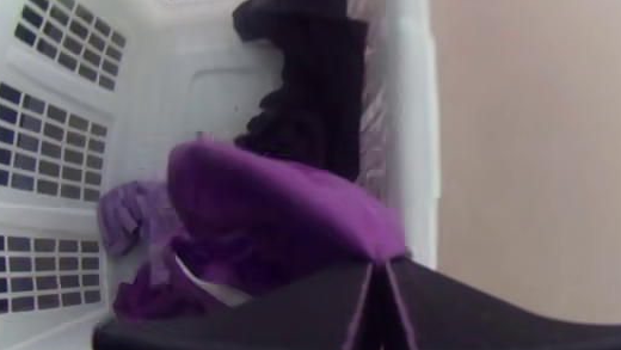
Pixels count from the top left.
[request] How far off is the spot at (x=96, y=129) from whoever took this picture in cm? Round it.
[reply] 49 centimeters
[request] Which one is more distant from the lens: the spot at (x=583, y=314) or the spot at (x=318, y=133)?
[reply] the spot at (x=318, y=133)
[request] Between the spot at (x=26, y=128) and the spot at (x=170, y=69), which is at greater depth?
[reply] the spot at (x=170, y=69)
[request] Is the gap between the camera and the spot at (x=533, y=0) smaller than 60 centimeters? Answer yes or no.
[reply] yes
